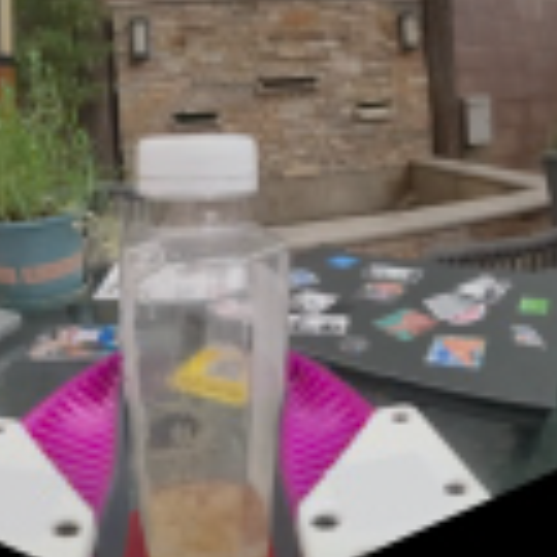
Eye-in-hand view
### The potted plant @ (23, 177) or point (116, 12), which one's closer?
The potted plant @ (23, 177).

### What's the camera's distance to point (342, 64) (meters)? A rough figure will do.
3.08 m.

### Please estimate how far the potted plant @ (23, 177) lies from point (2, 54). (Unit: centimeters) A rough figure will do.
207 cm.

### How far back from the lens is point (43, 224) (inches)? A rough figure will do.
17 in.

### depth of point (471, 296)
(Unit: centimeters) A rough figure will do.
43 cm.

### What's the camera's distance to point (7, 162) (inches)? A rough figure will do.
17 in.

